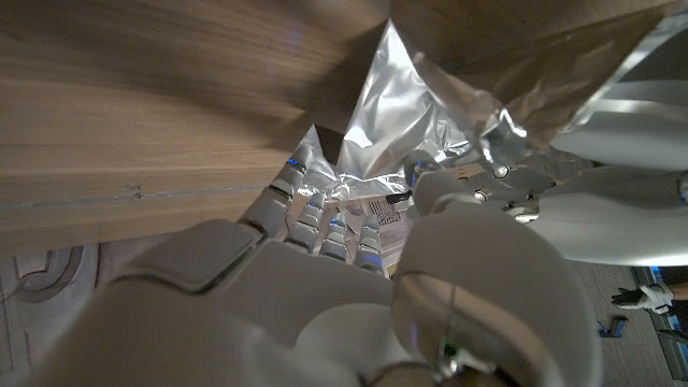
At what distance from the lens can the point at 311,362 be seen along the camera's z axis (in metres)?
0.05

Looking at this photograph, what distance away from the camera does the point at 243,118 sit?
17.3 centimetres

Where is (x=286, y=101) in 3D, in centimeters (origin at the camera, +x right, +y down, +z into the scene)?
(-4.3, -6.5, 16.7)

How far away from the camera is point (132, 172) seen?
0.680ft

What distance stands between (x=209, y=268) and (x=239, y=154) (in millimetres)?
189

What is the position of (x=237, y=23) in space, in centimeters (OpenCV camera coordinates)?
(-4.9, -7.2, 10.5)

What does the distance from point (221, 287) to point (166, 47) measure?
109 mm

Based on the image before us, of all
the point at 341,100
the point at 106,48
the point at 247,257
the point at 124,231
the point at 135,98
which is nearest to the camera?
the point at 247,257

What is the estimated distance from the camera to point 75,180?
196mm

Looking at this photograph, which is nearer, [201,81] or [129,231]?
[201,81]

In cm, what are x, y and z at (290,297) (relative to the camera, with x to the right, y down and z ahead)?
(-1.5, 2.2, 6.0)

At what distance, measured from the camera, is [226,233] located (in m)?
0.07

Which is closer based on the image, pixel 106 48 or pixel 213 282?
pixel 213 282

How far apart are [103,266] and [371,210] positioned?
0.62 metres

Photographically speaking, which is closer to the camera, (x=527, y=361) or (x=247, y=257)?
(x=527, y=361)

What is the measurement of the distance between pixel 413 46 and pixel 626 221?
14.4 centimetres

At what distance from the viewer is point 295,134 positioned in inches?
8.63

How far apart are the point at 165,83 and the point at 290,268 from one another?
0.12m

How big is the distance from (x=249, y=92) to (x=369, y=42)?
0.253 feet

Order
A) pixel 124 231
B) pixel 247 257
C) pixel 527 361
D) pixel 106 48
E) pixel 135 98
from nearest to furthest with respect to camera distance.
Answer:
pixel 527 361
pixel 247 257
pixel 106 48
pixel 135 98
pixel 124 231

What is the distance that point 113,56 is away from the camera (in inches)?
4.12

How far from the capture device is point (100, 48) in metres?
0.10

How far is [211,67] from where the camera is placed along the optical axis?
0.404 feet
